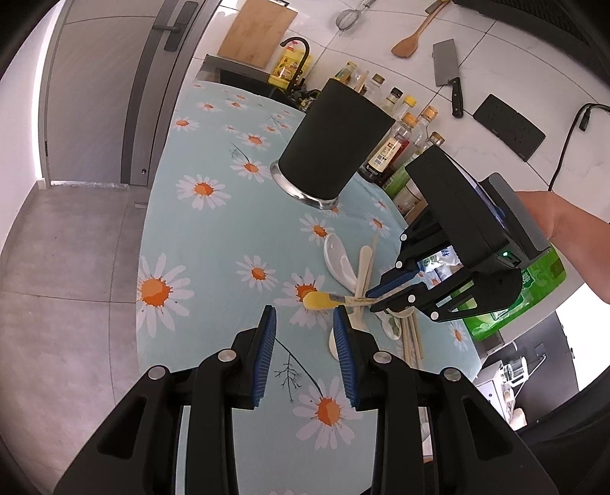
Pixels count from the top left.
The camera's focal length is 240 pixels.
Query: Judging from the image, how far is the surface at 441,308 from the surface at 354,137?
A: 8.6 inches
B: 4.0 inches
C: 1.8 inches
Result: A
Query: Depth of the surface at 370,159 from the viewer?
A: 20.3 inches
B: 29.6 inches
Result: A
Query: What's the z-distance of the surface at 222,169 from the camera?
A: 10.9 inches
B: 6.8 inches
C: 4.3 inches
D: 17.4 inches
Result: A
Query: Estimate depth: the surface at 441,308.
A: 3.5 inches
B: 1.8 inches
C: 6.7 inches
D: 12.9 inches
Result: C
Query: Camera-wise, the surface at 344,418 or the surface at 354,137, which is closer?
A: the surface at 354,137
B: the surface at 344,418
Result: B
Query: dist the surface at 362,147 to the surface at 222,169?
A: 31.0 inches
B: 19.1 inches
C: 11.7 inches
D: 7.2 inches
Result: D
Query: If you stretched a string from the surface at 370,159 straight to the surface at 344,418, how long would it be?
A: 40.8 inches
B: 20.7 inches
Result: B
